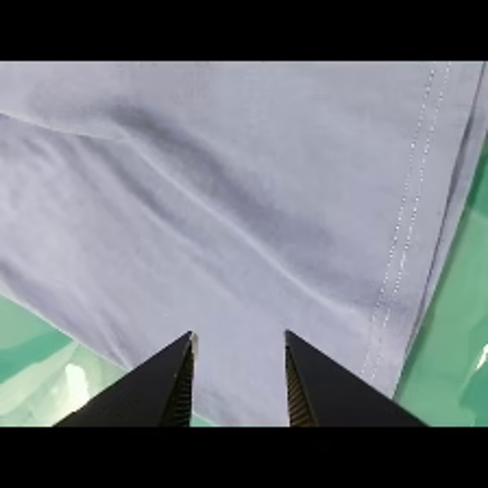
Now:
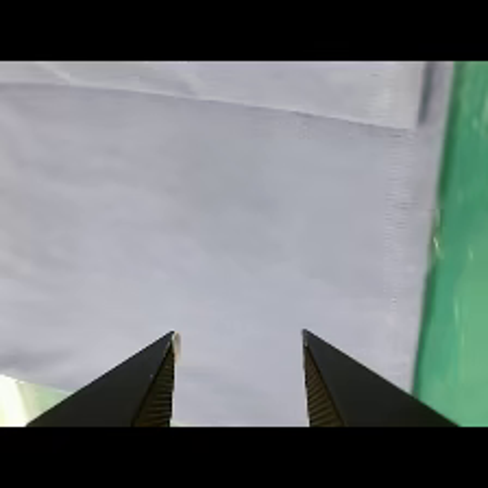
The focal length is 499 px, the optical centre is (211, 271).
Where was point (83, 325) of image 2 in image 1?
hidden
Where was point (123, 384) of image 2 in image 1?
on the gripper
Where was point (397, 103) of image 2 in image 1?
out of view
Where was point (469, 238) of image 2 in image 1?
out of view
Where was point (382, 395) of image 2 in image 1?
on the gripper
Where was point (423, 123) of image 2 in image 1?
out of view
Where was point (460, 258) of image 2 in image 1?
out of view
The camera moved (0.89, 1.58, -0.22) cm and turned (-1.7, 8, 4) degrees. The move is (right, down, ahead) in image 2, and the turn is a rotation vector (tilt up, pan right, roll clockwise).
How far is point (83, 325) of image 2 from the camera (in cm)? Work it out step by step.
Same point in image 1: hidden, so can't triangulate
Depth ≈ 35.0 cm
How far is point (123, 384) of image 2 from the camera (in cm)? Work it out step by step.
Same point in image 1: it moves with the camera, so can't triangulate
Depth ≈ 12.3 cm
